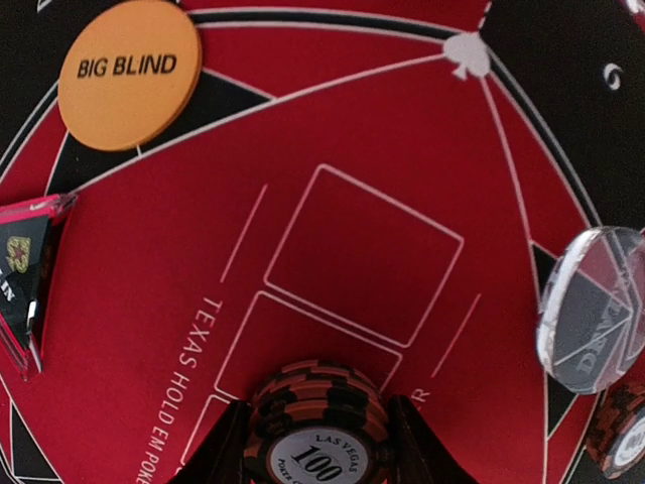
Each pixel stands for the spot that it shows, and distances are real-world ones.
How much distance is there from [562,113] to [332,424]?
116mm

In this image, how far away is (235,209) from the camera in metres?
0.090

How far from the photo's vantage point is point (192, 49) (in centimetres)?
8.3

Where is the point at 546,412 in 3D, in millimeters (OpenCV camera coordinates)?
(87, 65, 99)

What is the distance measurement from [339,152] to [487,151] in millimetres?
43

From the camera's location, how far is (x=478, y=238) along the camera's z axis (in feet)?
0.302

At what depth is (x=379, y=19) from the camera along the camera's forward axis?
8.5 cm

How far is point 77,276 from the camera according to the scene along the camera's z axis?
91 mm

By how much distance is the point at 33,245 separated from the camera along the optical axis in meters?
0.086

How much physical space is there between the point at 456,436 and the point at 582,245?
76 mm

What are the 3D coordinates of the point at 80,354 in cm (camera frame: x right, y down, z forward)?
(-7.8, 3.8, 9.4)

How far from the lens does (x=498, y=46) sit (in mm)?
86

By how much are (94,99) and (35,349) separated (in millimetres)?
87

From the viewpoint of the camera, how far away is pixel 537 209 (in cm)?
9.1
